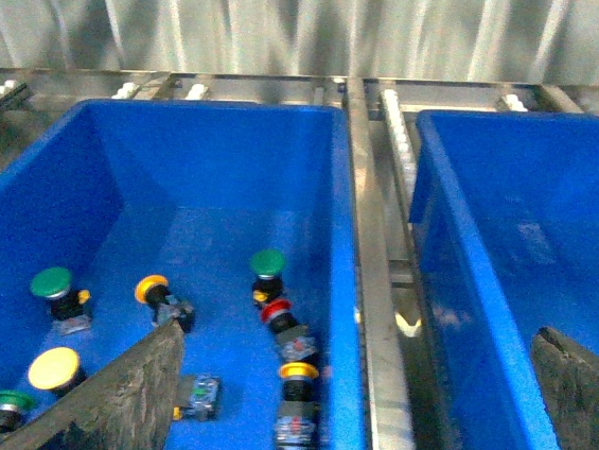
Compare pixel (x=147, y=398) with pixel (x=289, y=156): which one is closer to the camera? Format: JSON
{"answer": "pixel (x=147, y=398)"}
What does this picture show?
It shows two blue bins side by side on a metal frame, with several small dark parts with coloured caps lying in the left one, and dark gripper fingers at the lower edges.
How far does pixel (x=293, y=213) lie from the point of view of this shot? [m] Format: JSON
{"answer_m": 0.658}
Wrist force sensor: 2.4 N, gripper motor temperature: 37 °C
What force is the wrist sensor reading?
The wrist force sensor reads 2.4 N.
what is distance of the red button at (x=279, y=314) to the camera
[m] Format: JSON
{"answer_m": 0.462}
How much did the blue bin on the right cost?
The photo can't tell me what the bin cost.
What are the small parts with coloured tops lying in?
The left blue bin
What's the range from the camera to pixel (x=82, y=430)? [m] Format: JSON
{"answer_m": 0.065}
